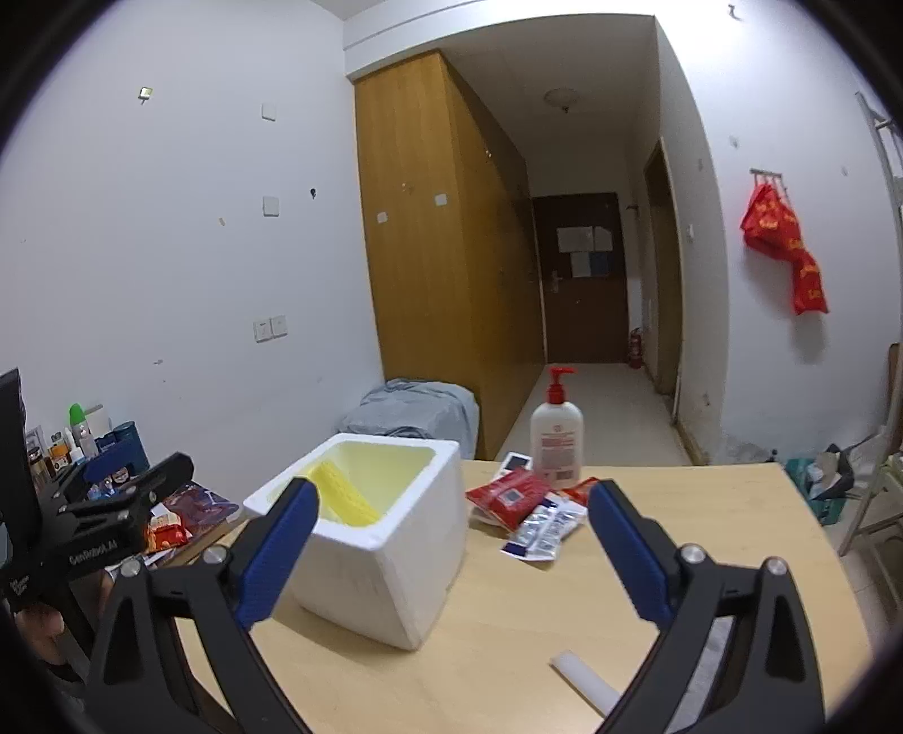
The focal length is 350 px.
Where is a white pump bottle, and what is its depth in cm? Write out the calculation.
Pixel: (556, 441)
Edges: (530, 427), (584, 429)
Size in the image = sqrt((584 - 530)^2 + (429 - 427)^2) = 54 px
Actual size: about 8.4 cm
Distance = focal length * actual size / size in the image = 350 * 8.4 / 54 = 54.4 cm
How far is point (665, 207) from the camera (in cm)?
210.3
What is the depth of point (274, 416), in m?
1.31
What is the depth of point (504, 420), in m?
2.36
